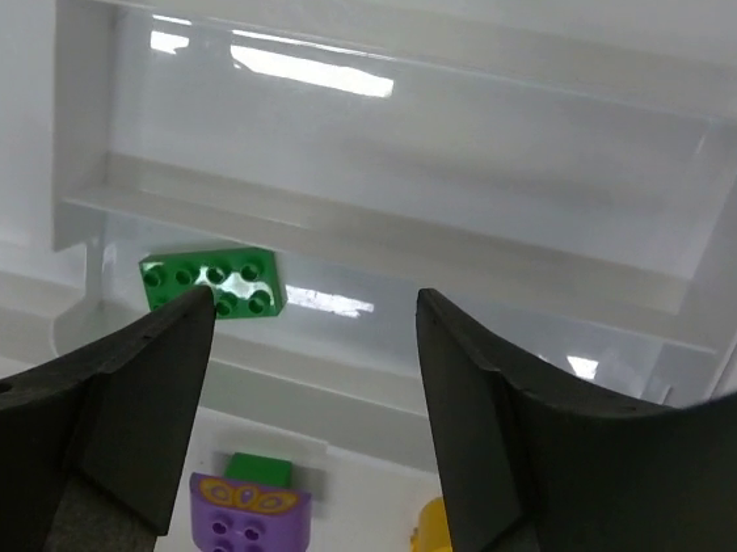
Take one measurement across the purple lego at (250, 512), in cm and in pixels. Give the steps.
Physical size ≈ 5.8 cm
Edge pixels: (192, 512), (310, 512)
Apparent size = 310 - 192 = 118 px
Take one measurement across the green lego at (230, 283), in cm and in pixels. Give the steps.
Physical size ≈ 6.4 cm
Edge pixels: (146, 290), (278, 280)
Apparent size = √((278 - 146)² + (290 - 280)²) = 132 px
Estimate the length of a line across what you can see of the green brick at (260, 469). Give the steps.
Physical size ≈ 3.4 cm
Edge pixels: (228, 464), (290, 475)
Apparent size = √((290 - 228)² + (475 - 464)²) = 63 px
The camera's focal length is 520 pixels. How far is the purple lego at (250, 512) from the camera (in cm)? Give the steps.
Depth = focal length · physical size / apparent size = 520 · 5.8 / 118 = 25.6 cm
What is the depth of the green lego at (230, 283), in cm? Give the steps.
Depth = focal length · physical size / apparent size = 520 · 6.4 / 132 = 25.2 cm
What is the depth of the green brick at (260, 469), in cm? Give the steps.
Depth = focal length · physical size / apparent size = 520 · 3.4 / 63 = 28.1 cm
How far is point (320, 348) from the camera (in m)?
0.25
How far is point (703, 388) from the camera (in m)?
0.19
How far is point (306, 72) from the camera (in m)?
0.21
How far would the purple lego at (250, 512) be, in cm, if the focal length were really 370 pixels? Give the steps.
Depth = focal length · physical size / apparent size = 370 · 5.8 / 118 = 18.2 cm
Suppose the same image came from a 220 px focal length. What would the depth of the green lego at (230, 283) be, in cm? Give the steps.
Depth = focal length · physical size / apparent size = 220 · 6.4 / 132 = 10.7 cm
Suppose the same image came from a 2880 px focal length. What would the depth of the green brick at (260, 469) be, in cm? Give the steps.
Depth = focal length · physical size / apparent size = 2880 · 3.4 / 63 = 155.4 cm
